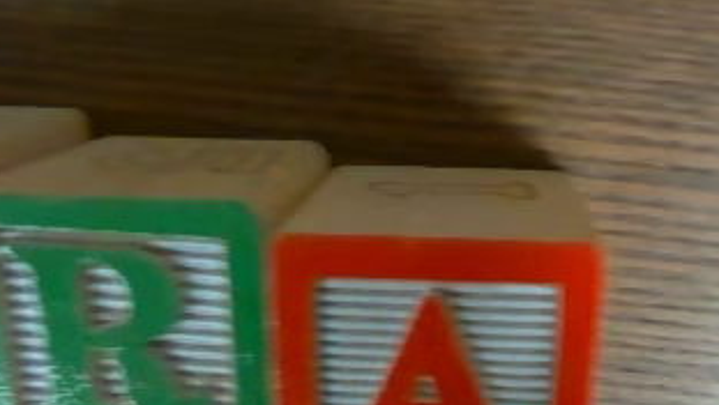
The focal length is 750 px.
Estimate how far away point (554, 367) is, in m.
0.07
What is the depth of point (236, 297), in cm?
7.0
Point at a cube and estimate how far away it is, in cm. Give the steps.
Position in the image: (439, 268)
Edge pixels: (280, 338), (596, 351)
Size in pixels = √((596 − 280)² + (351 − 338)²) = 316 px
Actual size ≈ 2.9 cm
Distance = focal length × actual size ÷ size in pixels = 750 × 2.9 ÷ 316 = 6.9 cm
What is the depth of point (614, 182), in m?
0.09
